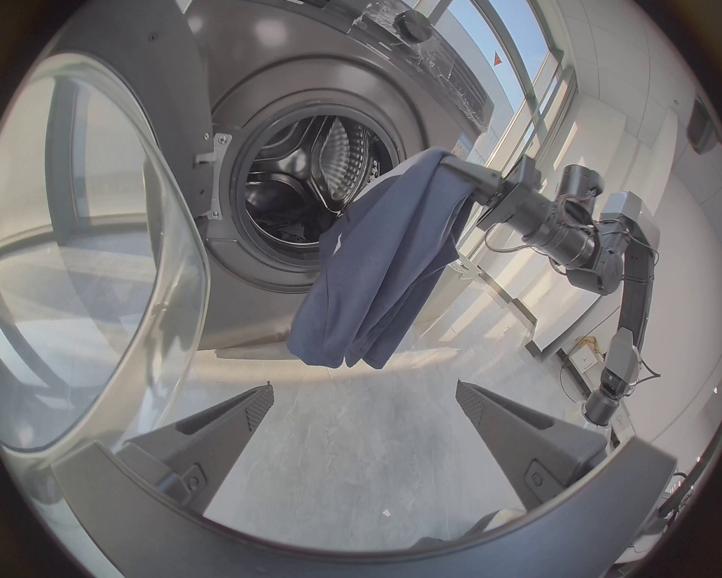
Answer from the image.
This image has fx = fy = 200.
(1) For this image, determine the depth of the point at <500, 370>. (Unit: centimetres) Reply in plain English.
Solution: Its depth is about 97.4 centimeters.
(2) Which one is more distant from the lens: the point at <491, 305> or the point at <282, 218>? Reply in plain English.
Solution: Looks like the point at <491, 305>.
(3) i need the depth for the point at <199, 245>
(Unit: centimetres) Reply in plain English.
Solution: The point at <199, 245> sits about 12.1 centimeters away.
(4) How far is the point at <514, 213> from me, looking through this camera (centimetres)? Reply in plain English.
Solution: Approximately 16.9 centimeters.
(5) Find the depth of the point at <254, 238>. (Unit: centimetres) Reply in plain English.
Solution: 31.6 centimeters or so.
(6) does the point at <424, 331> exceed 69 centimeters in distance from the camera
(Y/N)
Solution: Y
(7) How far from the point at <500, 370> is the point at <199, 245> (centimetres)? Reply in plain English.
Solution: Looks like 139.3 centimeters.
